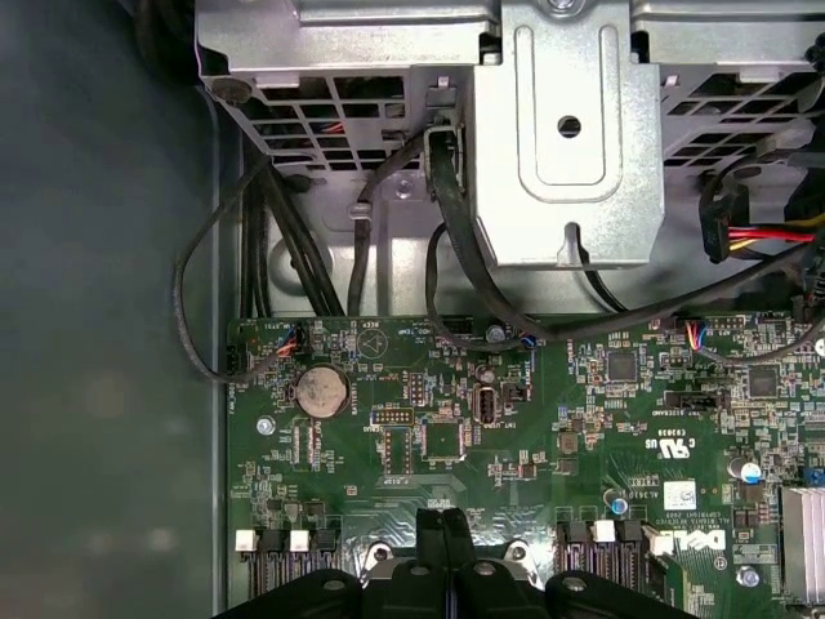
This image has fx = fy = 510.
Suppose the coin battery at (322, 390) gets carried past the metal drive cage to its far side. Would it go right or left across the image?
Right
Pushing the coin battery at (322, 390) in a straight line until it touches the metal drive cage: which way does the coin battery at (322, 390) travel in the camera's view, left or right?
Right
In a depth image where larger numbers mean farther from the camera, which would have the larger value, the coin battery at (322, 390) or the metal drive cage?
The coin battery
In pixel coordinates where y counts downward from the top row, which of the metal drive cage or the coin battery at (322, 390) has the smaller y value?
The metal drive cage
